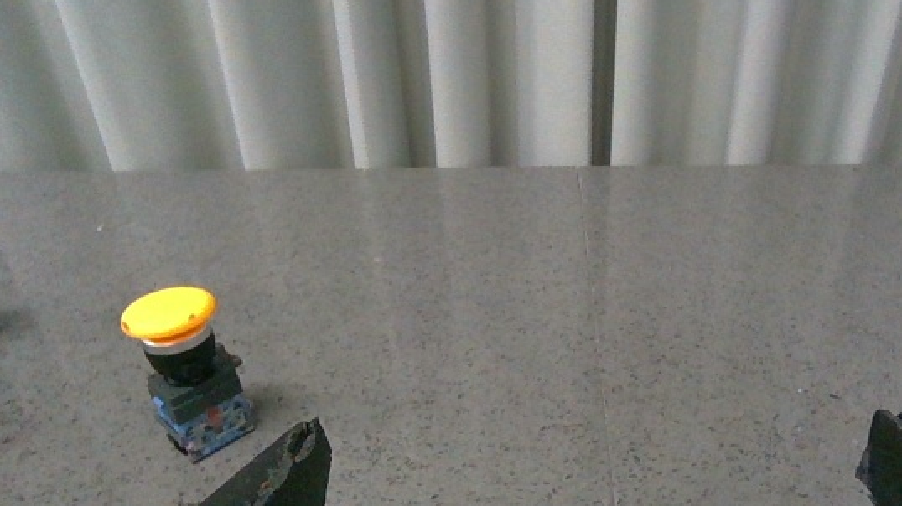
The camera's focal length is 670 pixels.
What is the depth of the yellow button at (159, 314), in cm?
28.6
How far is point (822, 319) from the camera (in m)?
0.416
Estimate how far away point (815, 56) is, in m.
0.642
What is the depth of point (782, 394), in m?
0.354
